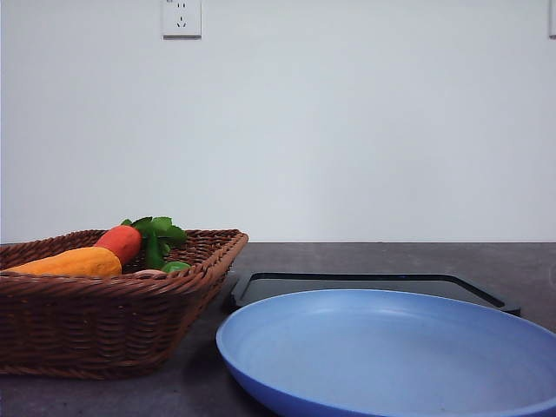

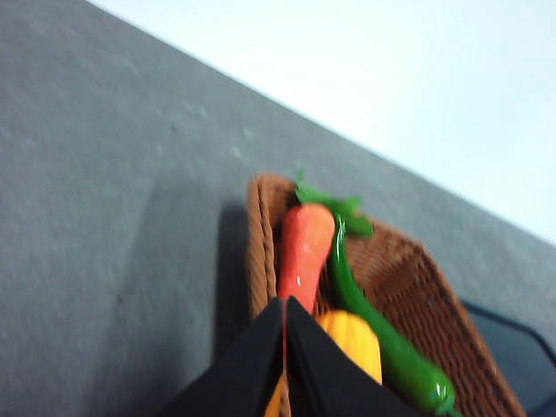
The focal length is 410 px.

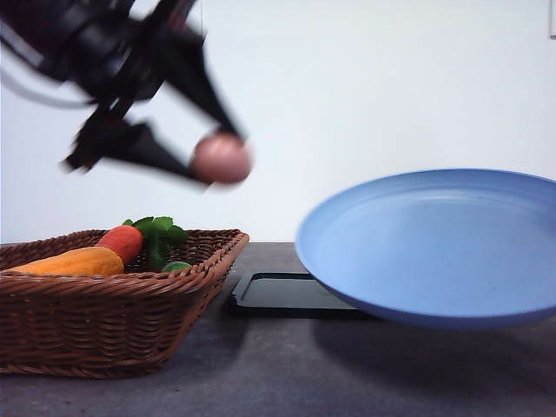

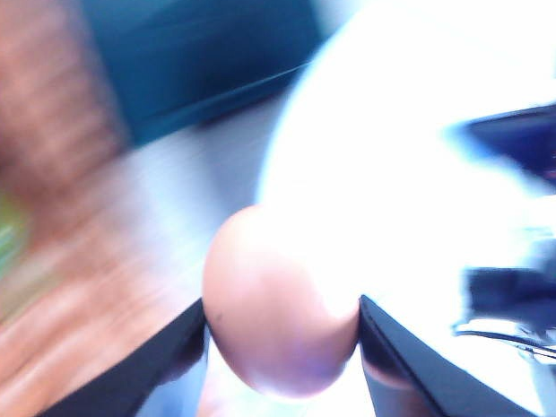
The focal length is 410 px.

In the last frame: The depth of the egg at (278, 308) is 10.5 cm.
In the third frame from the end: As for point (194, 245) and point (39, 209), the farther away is point (194, 245).
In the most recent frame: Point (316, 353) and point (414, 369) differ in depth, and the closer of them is point (414, 369).
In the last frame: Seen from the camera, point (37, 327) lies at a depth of 19.4 cm.
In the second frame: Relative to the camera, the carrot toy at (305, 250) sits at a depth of 29.4 cm.
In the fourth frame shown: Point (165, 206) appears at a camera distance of 24.0 cm.
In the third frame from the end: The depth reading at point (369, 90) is 75.0 cm.
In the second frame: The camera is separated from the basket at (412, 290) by 37.1 cm.
